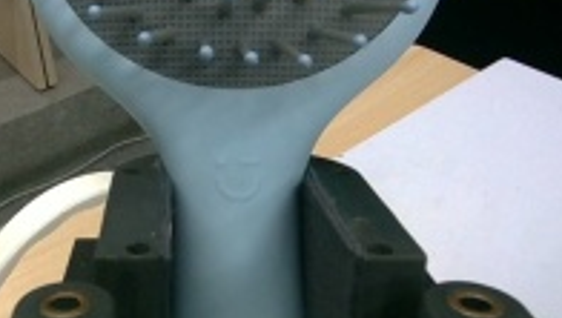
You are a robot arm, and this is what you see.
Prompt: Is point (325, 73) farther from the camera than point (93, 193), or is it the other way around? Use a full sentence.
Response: Of point (325, 73) and point (93, 193), the camera is farther from point (93, 193).

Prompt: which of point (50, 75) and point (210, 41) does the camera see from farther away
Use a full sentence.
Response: As for point (50, 75) and point (210, 41), the farther away is point (50, 75).

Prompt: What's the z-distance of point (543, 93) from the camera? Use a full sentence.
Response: In camera coordinates, point (543, 93) has a depth of 51.7 cm.

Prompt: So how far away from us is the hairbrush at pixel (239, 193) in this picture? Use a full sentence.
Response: The distance between the lens and the hairbrush at pixel (239, 193) is 9.5 cm.

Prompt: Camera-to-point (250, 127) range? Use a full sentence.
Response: In this image, the depth of point (250, 127) is roughly 9.3 cm.

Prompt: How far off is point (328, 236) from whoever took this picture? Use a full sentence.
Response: Point (328, 236) sits 8.7 cm from the camera.

